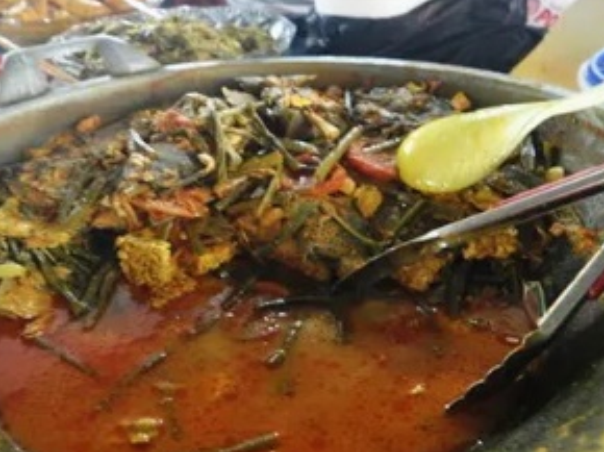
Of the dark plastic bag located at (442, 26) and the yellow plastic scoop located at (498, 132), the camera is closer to the yellow plastic scoop.
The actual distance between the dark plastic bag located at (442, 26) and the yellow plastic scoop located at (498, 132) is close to 258 millimeters.
